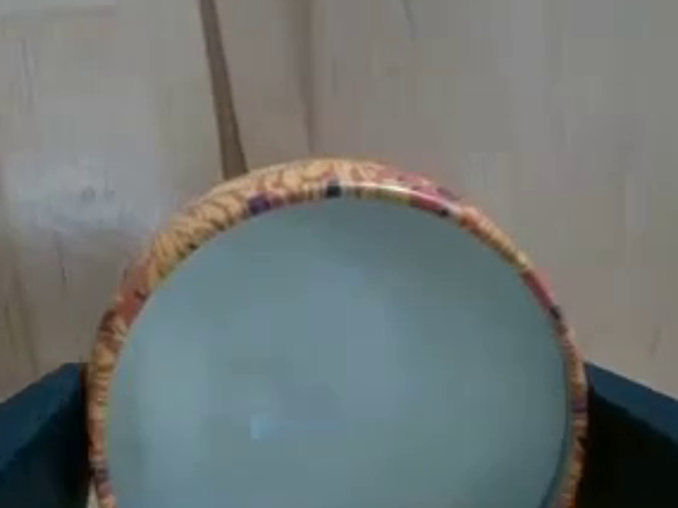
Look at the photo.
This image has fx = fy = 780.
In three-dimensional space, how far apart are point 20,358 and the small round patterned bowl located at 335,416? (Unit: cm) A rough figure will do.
5 cm
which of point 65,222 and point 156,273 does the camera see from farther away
Point 65,222
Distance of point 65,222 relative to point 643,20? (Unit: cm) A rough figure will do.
9 cm
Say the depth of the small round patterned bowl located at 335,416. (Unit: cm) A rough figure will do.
10 cm
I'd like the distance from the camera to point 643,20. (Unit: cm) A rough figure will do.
13 cm
